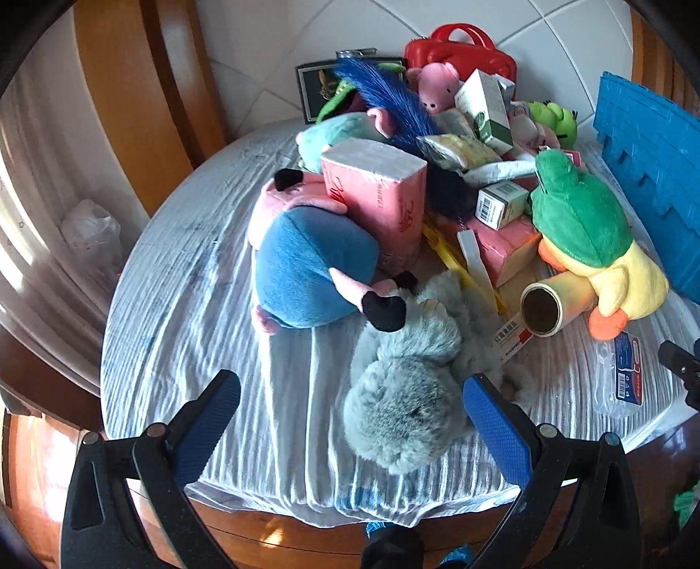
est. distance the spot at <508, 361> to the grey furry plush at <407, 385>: 11 cm
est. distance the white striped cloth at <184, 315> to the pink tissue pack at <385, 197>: 25 cm
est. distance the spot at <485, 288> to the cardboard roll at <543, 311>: 6 cm
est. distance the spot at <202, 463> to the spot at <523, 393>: 22 cm
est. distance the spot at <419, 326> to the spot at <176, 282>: 30 cm
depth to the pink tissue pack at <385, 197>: 19 cm
